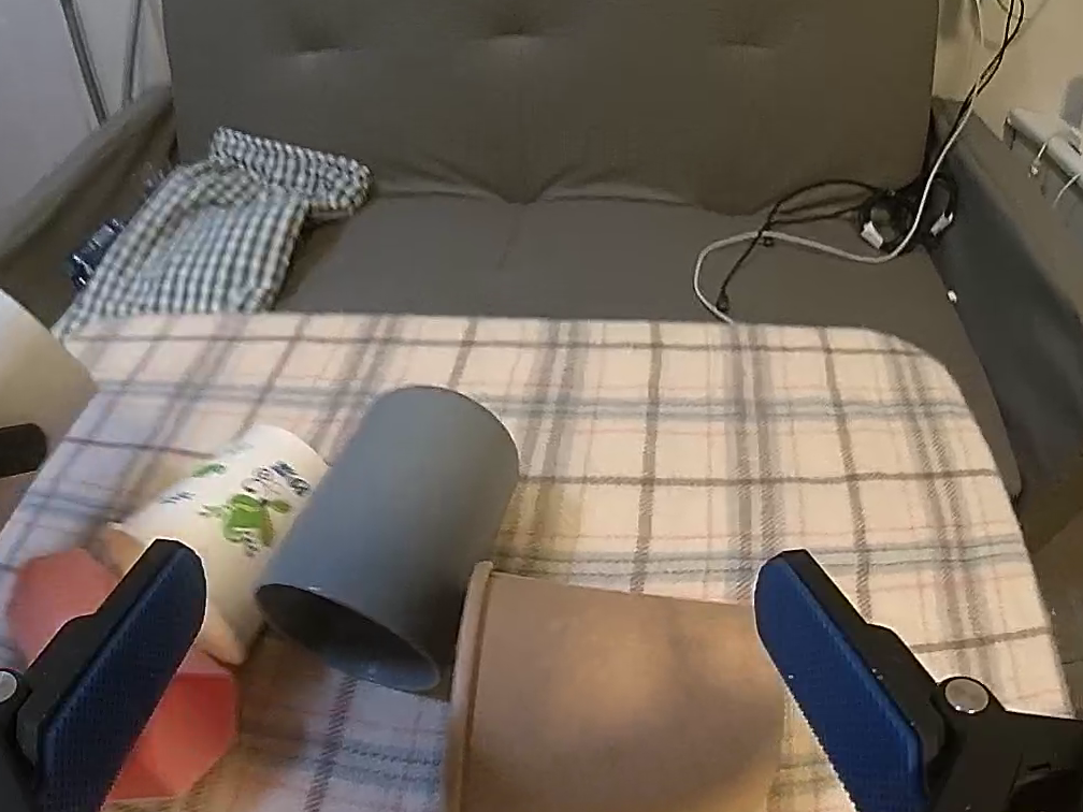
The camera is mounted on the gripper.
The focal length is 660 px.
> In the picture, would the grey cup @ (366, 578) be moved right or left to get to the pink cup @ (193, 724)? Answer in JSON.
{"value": "left"}
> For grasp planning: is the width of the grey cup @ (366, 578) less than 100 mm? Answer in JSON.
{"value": true}
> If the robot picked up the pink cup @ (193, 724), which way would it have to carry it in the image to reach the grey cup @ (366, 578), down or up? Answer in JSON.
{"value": "up"}
